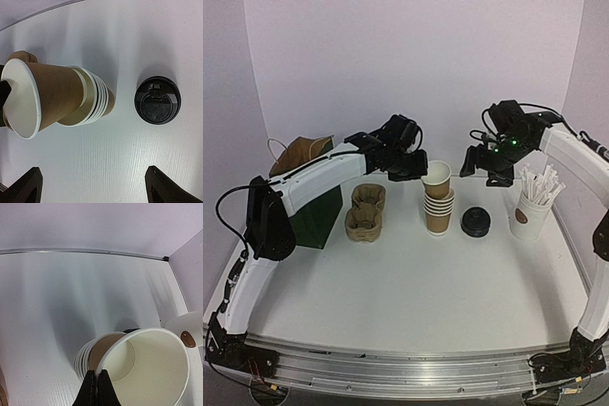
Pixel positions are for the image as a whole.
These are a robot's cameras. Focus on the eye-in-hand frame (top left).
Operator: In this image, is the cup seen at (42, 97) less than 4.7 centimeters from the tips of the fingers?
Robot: no
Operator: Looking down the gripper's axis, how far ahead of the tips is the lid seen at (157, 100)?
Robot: Still 15.9 centimeters.
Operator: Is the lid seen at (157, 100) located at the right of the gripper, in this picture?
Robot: yes
